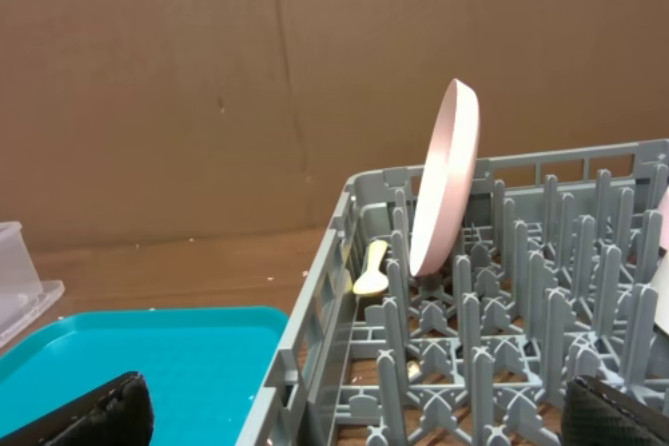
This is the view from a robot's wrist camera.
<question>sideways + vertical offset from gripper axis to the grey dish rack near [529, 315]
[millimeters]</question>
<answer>right 135 mm, down 125 mm</answer>
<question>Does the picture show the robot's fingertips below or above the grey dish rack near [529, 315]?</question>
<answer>below</answer>
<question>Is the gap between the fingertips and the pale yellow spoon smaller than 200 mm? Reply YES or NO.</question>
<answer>NO</answer>
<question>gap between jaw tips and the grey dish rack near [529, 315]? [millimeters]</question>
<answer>281 mm</answer>
